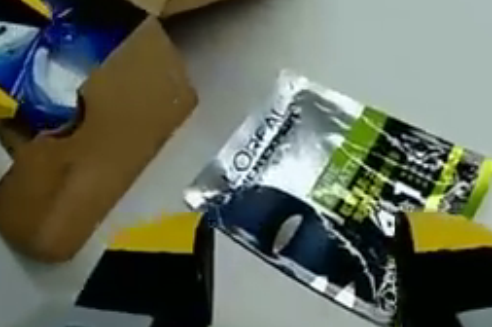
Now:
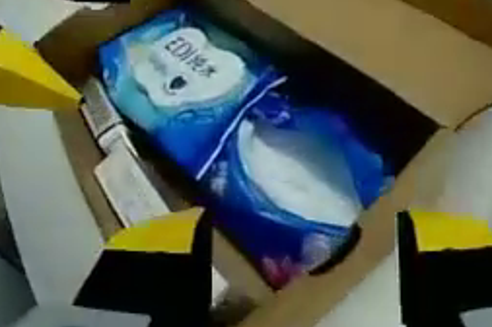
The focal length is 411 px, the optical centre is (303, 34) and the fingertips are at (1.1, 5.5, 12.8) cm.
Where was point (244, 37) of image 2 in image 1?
out of view
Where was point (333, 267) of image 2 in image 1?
[73, 133]
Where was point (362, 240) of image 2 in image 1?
[87, 108]
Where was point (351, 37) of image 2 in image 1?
out of view
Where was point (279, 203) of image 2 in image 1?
[55, 101]
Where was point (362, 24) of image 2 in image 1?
out of view
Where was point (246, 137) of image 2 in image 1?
[41, 59]
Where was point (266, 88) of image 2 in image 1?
[56, 19]
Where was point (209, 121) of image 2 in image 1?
[20, 54]
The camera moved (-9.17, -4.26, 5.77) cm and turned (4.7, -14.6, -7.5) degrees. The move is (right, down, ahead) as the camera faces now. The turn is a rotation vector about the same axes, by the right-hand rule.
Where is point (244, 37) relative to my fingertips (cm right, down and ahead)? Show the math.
Same point in image 1: out of view, so can't triangulate
Depth by eye ≈ 31.6 cm
Right of the camera = (x - centre x) * depth / focal length = (244 - 303) * 31.6 / 411 = -4.5 cm
Down from the camera = (y - centre y) * depth / focal length = (37 - 34) * 31.6 / 411 = 0.2 cm
From the fingertips = (right, down, depth) - fingertips = (-4.5, 0.2, 31.6) - (1.1, 5.5, 12.8) = (-5.6, -5.3, 18.8) cm
Between the fingers? no
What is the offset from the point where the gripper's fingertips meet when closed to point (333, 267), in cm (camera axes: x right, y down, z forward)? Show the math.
Same point in image 1: (73, 133)
Lens distortion: too large to triangulate
Depth by eye ≈ 15.3 cm
Right of the camera ≈ 1.3 cm
Down from the camera ≈ 9.8 cm
From the fingertips = (right, down, depth) - fingertips = (1.3, 9.8, 15.3) - (1.1, 5.5, 12.8) = (0.2, 4.3, 2.5) cm
Between the fingers? no
